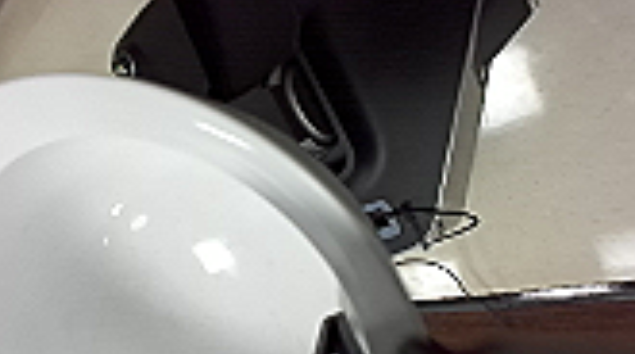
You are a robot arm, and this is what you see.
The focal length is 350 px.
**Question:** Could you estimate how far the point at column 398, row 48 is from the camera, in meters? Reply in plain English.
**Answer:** The point at column 398, row 48 sits 0.406 meters from the camera.

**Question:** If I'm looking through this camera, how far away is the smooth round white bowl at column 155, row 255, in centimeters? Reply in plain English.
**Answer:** Along the camera's viewing axis, the smooth round white bowl at column 155, row 255 is 15.8 centimeters out.

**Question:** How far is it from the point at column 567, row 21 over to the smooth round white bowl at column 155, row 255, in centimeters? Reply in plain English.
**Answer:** The distance from the point at column 567, row 21 to the smooth round white bowl at column 155, row 255 is 70.0 centimeters.

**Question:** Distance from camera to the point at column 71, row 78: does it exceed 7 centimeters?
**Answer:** Yep

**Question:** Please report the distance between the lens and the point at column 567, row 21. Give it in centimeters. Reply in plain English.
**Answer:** From the viewpoint of this photo, the point at column 567, row 21 is 57.1 centimeters away.

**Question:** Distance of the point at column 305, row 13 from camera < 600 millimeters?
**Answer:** Yep

